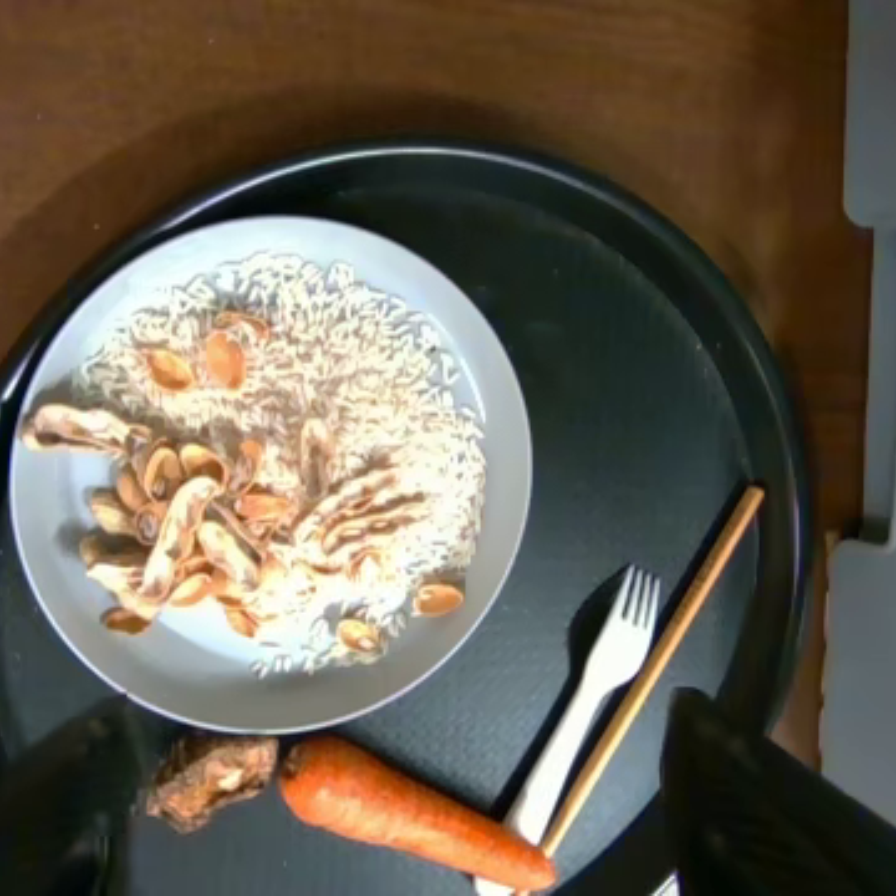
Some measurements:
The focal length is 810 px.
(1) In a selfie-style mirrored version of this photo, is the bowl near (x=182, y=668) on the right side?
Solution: yes
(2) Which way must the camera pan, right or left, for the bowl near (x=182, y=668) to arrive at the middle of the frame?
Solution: left
